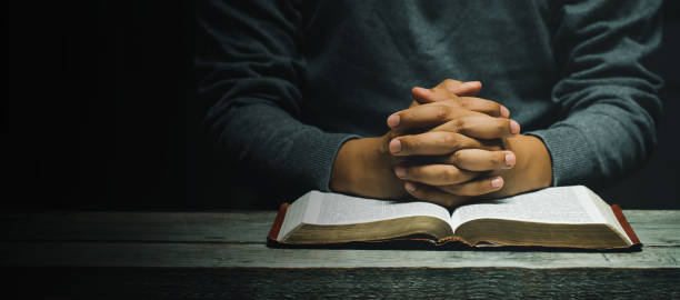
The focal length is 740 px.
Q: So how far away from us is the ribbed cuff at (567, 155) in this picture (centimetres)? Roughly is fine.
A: 74 centimetres
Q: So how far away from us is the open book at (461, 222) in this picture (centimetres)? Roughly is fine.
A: 59 centimetres
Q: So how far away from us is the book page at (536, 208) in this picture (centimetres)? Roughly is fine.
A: 62 centimetres
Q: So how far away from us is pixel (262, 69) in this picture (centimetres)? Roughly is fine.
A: 89 centimetres
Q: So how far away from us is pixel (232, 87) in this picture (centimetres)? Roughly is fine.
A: 88 centimetres
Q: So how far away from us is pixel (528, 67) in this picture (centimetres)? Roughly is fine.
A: 91 centimetres
